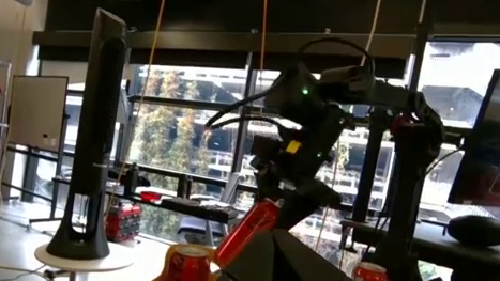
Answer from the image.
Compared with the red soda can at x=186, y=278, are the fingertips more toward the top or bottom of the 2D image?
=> Top.
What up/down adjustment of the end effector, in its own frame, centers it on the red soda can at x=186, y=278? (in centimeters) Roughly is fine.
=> down: 25
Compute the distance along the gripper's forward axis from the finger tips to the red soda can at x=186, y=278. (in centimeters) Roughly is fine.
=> 34
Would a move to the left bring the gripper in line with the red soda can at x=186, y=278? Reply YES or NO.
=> YES.
